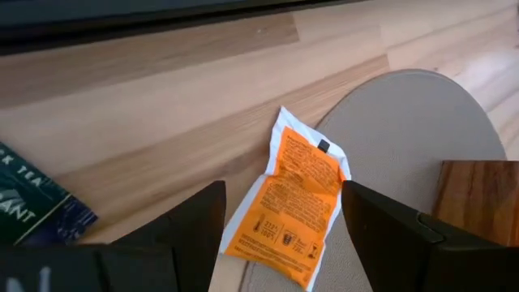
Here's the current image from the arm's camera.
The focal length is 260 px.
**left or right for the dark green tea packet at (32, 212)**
left

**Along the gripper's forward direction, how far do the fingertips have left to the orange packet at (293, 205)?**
about 1.5 centimeters

